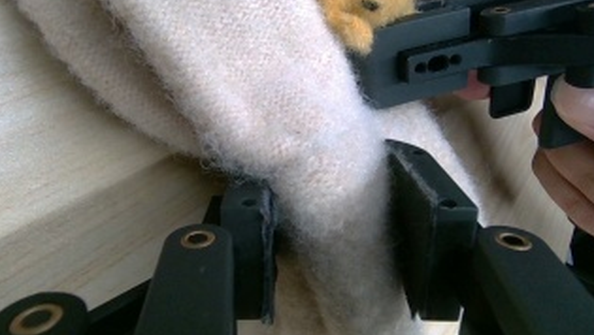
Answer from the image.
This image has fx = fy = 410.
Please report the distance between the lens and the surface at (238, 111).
about 0.075 m
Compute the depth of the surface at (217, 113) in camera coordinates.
about 0.075 m
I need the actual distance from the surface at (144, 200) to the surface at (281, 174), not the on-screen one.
about 0.038 m
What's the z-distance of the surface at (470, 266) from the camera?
about 0.072 m
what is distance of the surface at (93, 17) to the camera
about 0.074 m
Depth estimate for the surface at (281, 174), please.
about 0.080 m
